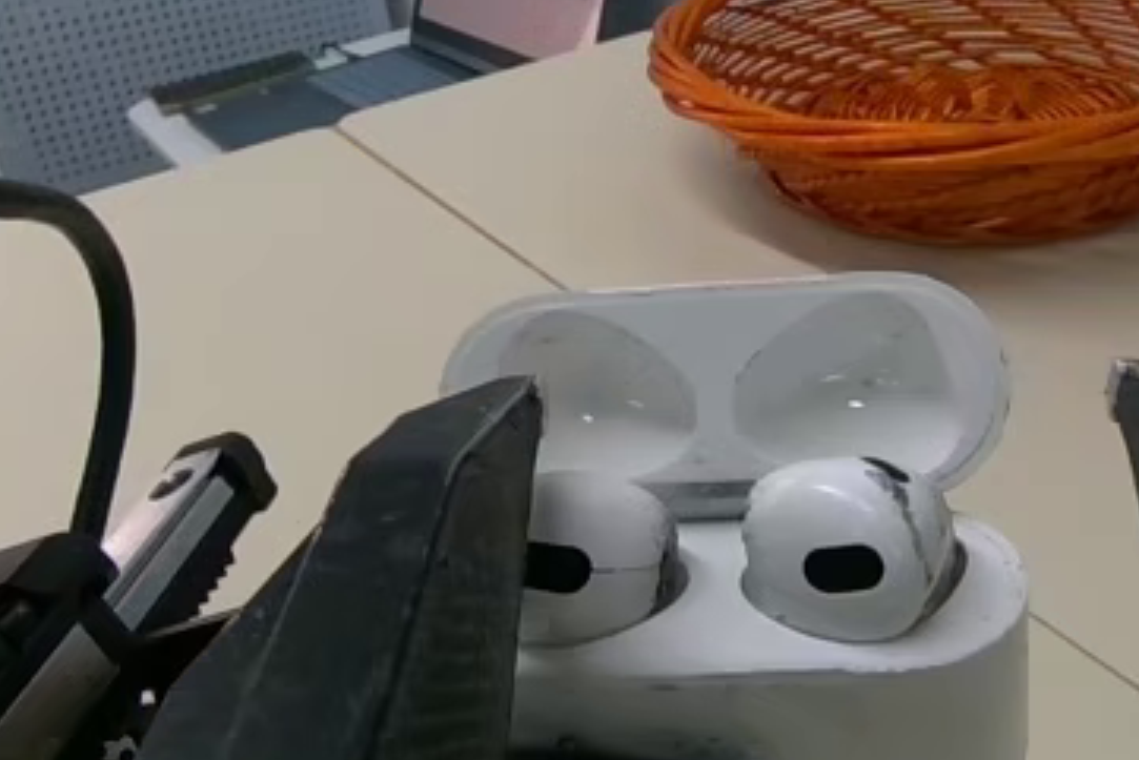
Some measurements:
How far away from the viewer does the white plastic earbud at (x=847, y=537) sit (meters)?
The white plastic earbud at (x=847, y=537) sits about 0.117 m away.
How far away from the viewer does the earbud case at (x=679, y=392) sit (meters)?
The earbud case at (x=679, y=392) sits about 0.139 m away.
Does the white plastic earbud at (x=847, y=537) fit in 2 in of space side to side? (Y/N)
Y.
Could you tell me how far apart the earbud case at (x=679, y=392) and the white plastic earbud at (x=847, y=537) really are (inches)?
Somewhere around 1.2 in.
